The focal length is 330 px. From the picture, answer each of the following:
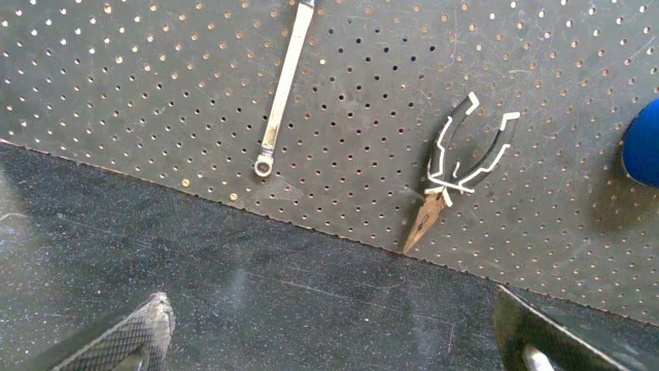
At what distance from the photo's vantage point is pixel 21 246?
0.831 feet

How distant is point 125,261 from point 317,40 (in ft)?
0.817

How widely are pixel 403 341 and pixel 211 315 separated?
0.159m

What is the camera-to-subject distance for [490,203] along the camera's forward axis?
355 mm

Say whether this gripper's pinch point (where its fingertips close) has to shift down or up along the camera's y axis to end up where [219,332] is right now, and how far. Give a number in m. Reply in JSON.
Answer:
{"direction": "down", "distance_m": 0.071}

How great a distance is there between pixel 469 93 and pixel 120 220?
1.124 feet

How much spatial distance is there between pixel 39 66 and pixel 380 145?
0.340 meters

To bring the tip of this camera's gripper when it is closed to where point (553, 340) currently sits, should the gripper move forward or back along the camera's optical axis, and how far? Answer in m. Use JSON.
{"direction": "back", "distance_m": 0.028}

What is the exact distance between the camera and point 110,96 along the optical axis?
32.7 centimetres

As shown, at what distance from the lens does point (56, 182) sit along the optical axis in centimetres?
31.9

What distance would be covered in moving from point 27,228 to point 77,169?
3.62 inches

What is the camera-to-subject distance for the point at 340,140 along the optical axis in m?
0.333

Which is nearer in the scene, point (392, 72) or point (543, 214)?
point (392, 72)

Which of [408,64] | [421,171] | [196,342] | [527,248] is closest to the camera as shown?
[196,342]

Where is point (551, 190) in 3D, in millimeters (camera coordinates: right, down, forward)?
(239, 4, 346)

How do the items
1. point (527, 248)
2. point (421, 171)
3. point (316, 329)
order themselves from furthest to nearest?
point (527, 248), point (421, 171), point (316, 329)

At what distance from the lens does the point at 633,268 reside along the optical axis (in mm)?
379

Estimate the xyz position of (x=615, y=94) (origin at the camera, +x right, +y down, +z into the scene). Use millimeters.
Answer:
(271, -85, 306)

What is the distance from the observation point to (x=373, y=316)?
0.295 meters

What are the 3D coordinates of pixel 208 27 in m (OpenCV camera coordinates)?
(-0.103, -0.144, 0.300)

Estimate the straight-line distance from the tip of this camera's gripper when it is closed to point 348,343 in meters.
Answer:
0.191

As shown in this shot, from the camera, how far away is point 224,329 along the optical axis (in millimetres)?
245

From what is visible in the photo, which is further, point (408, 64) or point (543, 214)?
point (543, 214)

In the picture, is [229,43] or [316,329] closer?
[316,329]

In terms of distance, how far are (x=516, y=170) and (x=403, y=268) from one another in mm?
154

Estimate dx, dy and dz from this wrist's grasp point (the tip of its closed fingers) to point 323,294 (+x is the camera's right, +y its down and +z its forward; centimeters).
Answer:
(0.1, 6.1, 20.4)

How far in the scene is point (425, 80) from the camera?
308 millimetres
